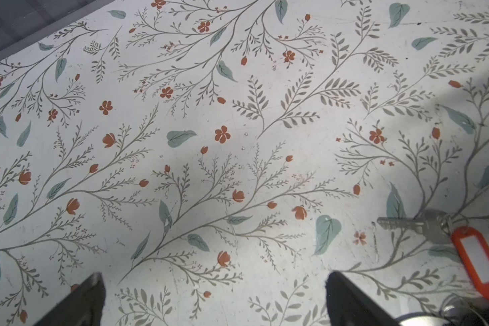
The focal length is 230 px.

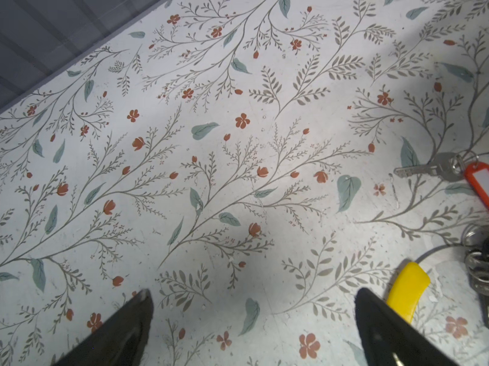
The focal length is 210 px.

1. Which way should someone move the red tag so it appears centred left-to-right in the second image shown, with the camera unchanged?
Left
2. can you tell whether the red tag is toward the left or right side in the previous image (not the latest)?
Right
